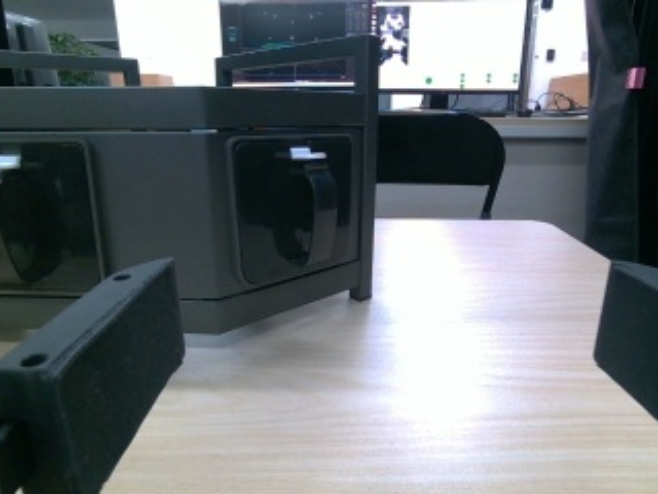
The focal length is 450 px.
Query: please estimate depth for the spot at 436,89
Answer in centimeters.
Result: about 179.3 centimeters
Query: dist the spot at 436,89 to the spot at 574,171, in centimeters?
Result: about 63.3 centimeters
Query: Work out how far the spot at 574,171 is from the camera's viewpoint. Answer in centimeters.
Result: about 148.0 centimeters
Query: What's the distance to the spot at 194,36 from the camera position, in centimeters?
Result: about 371.8 centimeters
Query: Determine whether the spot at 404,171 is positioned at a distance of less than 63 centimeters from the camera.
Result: no
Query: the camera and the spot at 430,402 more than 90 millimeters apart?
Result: yes
